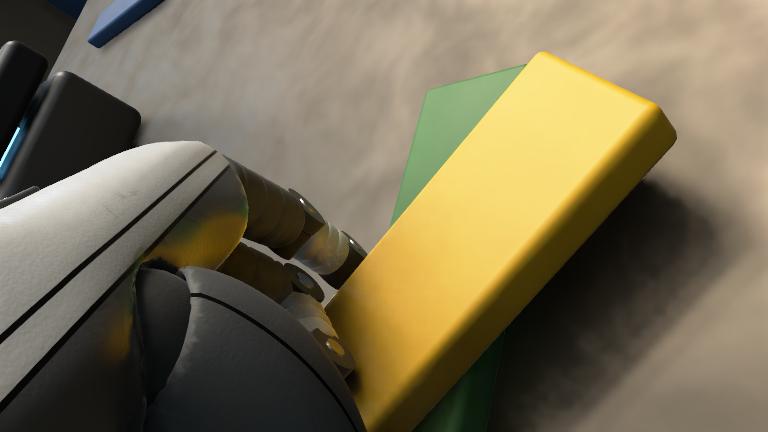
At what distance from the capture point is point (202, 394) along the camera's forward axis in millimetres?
79

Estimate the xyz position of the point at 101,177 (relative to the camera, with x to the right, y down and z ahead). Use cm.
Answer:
(-4.7, -0.6, 9.7)

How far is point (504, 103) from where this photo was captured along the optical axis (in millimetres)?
163

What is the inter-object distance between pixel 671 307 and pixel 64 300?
0.131 metres

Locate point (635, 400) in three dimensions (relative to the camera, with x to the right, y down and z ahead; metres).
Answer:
(0.060, 0.044, 0.139)

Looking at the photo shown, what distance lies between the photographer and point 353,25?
12.11 inches

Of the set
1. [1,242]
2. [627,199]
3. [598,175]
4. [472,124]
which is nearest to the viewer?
[1,242]

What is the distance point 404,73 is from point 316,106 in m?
0.059

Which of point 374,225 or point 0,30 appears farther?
point 0,30

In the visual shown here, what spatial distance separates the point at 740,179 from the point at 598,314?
4.8 centimetres

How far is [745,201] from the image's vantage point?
5.56 inches

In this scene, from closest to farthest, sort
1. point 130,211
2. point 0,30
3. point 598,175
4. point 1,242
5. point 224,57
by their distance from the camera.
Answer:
point 1,242, point 130,211, point 598,175, point 224,57, point 0,30

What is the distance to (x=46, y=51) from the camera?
1936 mm

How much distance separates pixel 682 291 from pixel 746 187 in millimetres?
30

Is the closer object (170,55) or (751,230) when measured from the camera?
(751,230)

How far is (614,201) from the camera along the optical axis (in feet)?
0.462

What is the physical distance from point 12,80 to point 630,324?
1.393ft

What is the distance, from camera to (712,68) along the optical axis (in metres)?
0.162

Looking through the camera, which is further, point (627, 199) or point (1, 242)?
point (627, 199)

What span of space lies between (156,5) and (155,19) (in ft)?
0.079

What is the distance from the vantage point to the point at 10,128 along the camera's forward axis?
1.308 feet

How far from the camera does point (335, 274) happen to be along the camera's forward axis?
189mm

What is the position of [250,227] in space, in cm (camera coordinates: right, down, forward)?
(-3.5, 0.3, 15.2)
